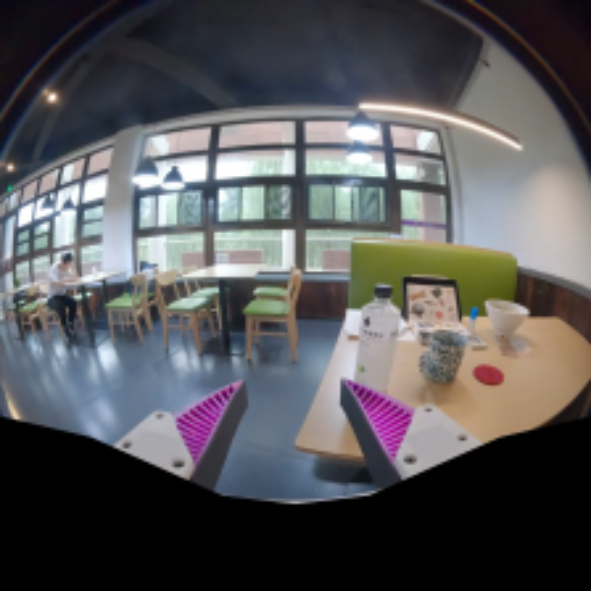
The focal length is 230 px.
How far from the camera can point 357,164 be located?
282.5 centimetres

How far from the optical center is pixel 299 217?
10.060 feet

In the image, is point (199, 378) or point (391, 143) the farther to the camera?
point (391, 143)

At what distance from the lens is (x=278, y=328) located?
2862 millimetres

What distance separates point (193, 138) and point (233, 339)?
3120 mm

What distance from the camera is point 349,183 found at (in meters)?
2.90

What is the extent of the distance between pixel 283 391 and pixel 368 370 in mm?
1374

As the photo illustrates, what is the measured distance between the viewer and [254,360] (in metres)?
2.08

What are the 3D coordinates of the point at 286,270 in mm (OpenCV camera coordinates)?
(-149, -330, 3192)

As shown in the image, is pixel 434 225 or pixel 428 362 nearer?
pixel 428 362

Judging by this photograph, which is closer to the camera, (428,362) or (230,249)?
(428,362)

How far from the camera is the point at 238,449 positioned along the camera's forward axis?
1005 mm

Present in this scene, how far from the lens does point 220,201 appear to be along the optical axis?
3032mm

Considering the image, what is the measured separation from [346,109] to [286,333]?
10.699 ft

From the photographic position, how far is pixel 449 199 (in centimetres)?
275.0

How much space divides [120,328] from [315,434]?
3405mm

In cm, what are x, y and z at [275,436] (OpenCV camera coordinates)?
(-12.2, 81.6, 113.6)

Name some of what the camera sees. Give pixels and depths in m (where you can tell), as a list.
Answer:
- bottle (383, 317): 0.357 m
- cup (507, 323)
- table (542, 391)
- floor (106, 383)
